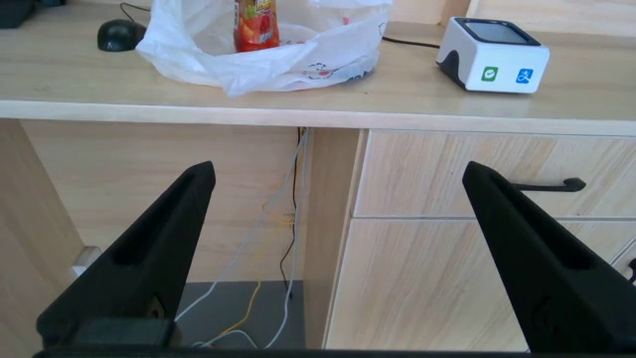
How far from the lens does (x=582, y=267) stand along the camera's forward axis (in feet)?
0.277

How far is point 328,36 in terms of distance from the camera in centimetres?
37.8

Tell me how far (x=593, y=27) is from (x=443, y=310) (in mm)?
791

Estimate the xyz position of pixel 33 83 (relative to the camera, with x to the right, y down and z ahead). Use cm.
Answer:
(-31.2, -11.5, 35.6)

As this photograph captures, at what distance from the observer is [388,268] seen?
539 millimetres

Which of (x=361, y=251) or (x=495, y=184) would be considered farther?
(x=361, y=251)

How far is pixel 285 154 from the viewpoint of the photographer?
3.057 ft

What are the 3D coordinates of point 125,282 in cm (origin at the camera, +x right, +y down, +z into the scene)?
(-4.3, 2.1, 7.3)

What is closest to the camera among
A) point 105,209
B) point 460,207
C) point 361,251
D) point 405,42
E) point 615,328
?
point 615,328

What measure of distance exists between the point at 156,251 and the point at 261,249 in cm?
112.5

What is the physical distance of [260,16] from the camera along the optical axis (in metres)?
0.440

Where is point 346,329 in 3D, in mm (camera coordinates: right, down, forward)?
(53, 271, 628)

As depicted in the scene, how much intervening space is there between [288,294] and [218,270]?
285 millimetres

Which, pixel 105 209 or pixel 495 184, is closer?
pixel 495 184

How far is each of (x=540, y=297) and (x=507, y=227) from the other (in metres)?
0.024

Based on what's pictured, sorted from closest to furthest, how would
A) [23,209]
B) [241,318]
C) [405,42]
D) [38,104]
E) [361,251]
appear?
[38,104], [361,251], [405,42], [23,209], [241,318]

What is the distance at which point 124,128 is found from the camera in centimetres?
86.9

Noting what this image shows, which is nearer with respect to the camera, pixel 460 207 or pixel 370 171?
pixel 370 171

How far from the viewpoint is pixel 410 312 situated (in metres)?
0.610

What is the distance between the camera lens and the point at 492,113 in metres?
0.374

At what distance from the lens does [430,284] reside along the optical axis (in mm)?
572

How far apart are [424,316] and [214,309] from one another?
828mm

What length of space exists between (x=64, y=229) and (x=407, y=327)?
3.383ft
